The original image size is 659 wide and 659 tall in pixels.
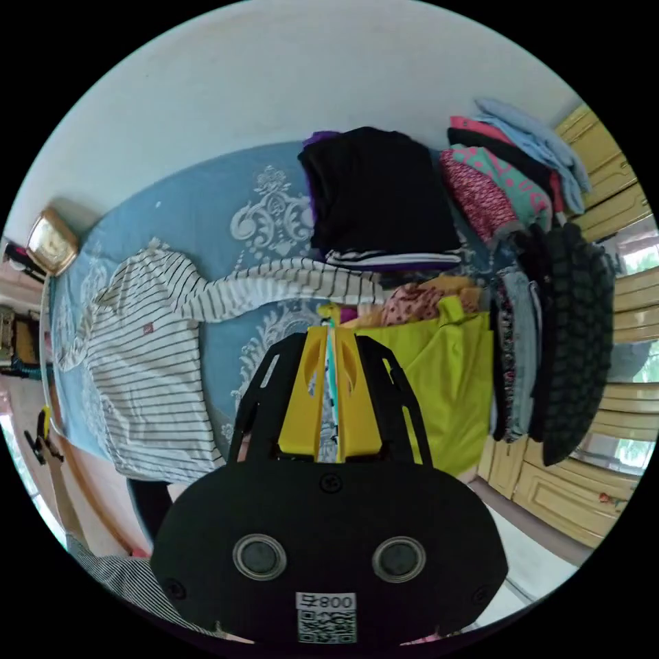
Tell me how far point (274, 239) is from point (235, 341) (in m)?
0.34

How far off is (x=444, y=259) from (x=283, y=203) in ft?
1.82

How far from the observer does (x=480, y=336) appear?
1.376 ft

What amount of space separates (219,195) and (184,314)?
47.6 cm

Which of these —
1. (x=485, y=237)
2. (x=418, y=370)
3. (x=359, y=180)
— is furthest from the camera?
(x=485, y=237)

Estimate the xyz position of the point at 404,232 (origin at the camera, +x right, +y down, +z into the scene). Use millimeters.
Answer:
(189, -270, 441)

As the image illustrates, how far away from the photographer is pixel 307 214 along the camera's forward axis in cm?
57.8

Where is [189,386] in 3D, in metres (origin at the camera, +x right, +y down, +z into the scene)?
(-0.447, 0.156, 0.500)

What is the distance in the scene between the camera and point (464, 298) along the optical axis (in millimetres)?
439

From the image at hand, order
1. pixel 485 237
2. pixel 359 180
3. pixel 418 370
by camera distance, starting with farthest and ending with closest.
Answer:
pixel 485 237, pixel 359 180, pixel 418 370

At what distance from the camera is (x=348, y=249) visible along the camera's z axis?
1.486ft

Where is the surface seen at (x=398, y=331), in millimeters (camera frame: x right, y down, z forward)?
(125, -8, 350)

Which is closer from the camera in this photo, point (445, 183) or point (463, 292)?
point (463, 292)

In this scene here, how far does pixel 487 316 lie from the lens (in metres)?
0.44

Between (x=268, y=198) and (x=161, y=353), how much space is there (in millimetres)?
653

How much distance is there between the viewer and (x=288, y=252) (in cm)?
56.3

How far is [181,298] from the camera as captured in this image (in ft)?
1.71

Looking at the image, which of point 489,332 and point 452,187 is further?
point 452,187

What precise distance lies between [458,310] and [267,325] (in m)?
0.49

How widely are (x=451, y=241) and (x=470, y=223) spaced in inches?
14.65

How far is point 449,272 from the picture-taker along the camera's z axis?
564 mm

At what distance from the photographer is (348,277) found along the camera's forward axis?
0.51 m

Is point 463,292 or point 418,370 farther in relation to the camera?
point 463,292
